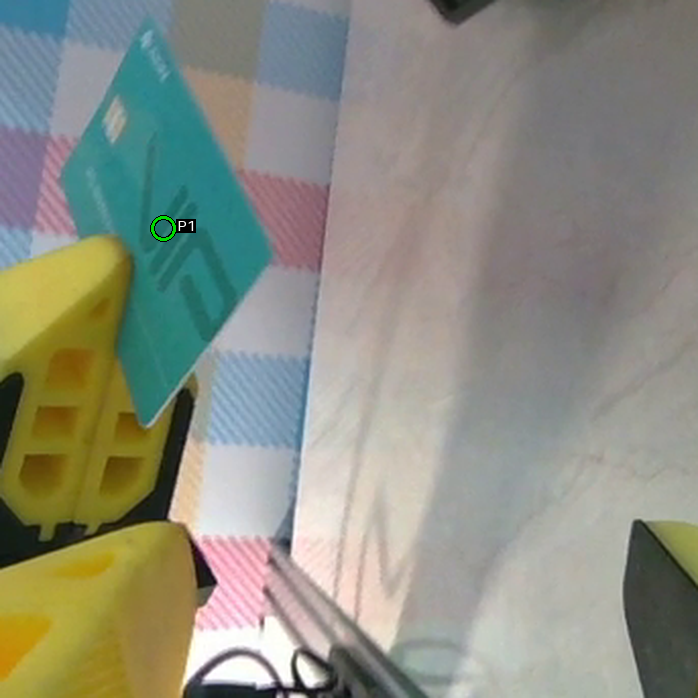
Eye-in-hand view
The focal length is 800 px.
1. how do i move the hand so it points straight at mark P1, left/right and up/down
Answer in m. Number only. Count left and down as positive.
[0.05, 0.00]
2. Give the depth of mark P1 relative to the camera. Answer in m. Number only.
0.17
